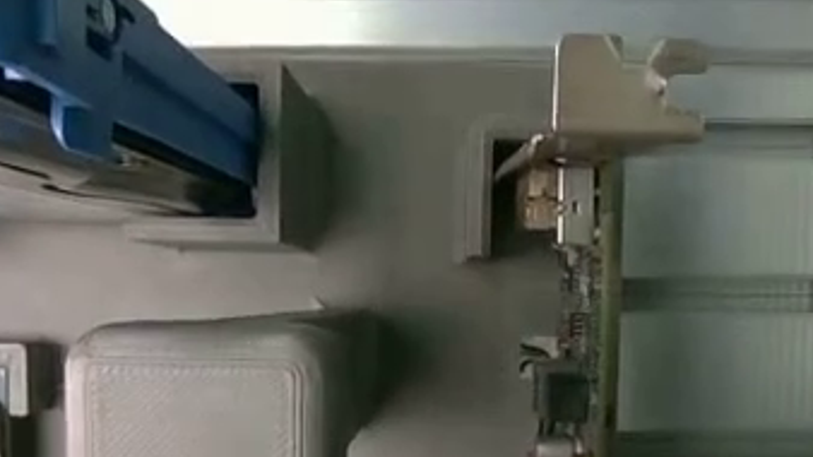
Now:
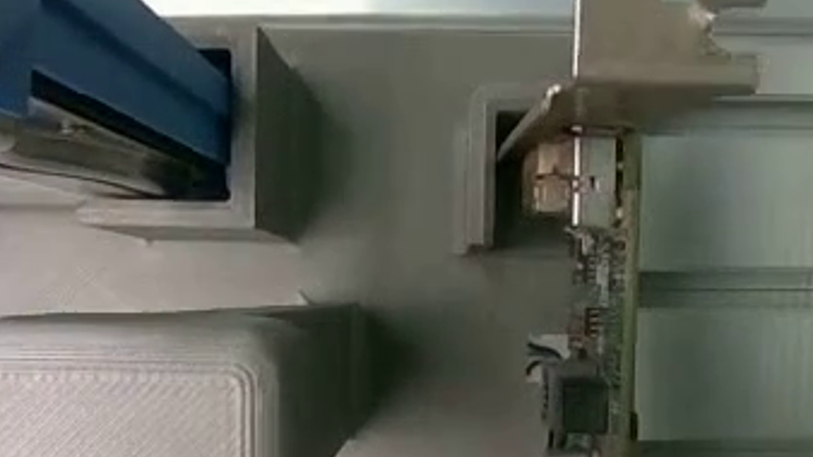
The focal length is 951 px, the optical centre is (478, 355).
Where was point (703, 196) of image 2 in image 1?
[681, 210]
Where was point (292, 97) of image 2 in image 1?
[310, 123]
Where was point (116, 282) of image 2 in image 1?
[149, 288]
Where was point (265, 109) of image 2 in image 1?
[288, 136]
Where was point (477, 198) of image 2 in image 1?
[475, 215]
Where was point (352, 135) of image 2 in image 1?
[363, 156]
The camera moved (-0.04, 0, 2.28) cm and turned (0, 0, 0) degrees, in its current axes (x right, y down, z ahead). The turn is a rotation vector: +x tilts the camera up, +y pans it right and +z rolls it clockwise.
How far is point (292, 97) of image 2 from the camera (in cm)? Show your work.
Match in image 1: (310, 123)
Lens distortion: small
Corrected for the turn = (310, 123) rotated by (0, 0, 0) degrees = (310, 123)
Parallax in y = 123 - 97 = 26 px
Pixels from centre = 123 - 355 = -232 px
Depth = (focal length * move down - pixels from centre * move ahead) / parallax = (951 * 0 - (-232) * 2.28) / 26 = (0 - (-528.96)) / 26 = 528.96 / 26 = 20.3 cm
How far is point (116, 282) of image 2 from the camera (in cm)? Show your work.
Match in image 1: (149, 288)
Lens distortion: small
Corrected for the turn = (149, 288) rotated by (0, 0, 0) degrees = (149, 288)
Parallax in x = 149 - 116 = 33 px
Pixels from centre = 149 - 478 = -329 px
Depth = (focal length * move right - pixels from centre * move ahead) / parallax = (951 * (-0.04) - (-329) * 2.28) / 33 = (-38.04 - (-750.12)) / 33 = 712.08 / 33 = 21.6 cm
